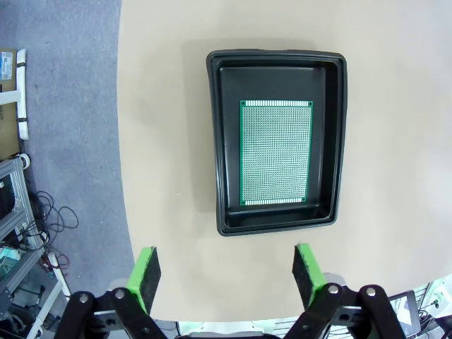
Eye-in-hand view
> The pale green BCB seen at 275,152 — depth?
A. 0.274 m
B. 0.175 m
A.
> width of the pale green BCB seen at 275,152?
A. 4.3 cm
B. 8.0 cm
B.
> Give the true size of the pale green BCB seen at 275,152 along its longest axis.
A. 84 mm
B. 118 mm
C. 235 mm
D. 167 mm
B.
